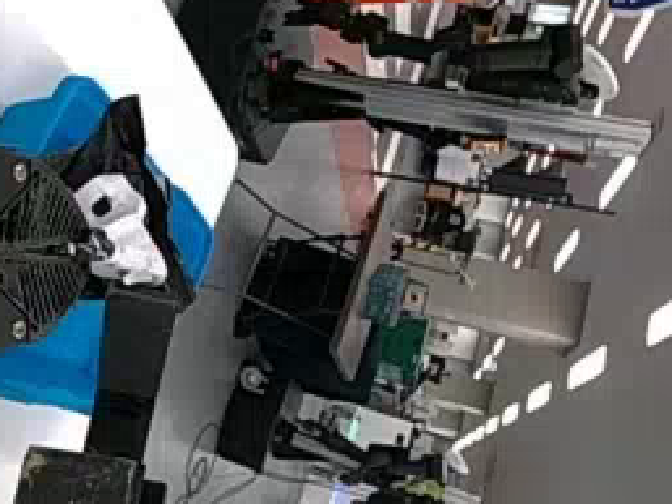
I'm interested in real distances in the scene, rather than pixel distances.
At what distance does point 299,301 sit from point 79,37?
2547 mm

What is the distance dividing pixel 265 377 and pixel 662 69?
209.24 inches

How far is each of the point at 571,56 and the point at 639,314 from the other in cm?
401.6

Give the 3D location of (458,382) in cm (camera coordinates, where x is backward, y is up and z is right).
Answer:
(-854.9, -191.5, 175.7)

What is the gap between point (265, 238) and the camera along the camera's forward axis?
313.5 cm

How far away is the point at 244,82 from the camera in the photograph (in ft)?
5.902

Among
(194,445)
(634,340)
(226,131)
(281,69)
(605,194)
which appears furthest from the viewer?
(605,194)

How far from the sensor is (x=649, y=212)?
217.77 inches

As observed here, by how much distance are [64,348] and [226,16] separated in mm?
1558

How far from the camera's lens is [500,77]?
1.794 metres

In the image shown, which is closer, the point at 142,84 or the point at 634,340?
the point at 142,84

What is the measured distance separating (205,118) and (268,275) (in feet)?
7.876

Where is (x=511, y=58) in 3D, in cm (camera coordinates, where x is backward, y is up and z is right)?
(-173.9, 57.3, 50.9)

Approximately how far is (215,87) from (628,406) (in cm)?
440.7

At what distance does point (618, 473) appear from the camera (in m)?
4.621

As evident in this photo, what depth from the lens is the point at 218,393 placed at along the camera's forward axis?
324.7 cm

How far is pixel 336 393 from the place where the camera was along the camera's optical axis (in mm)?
3611

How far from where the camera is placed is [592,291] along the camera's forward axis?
6697 millimetres

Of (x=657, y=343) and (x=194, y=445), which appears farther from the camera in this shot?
(x=657, y=343)

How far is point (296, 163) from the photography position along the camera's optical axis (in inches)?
144.63

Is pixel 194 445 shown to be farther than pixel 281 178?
No

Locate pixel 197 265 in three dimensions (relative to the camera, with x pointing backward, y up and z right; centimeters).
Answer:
(-65.5, -1.5, -16.5)

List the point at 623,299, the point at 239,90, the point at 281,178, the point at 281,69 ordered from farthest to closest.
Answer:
the point at 623,299, the point at 281,178, the point at 281,69, the point at 239,90
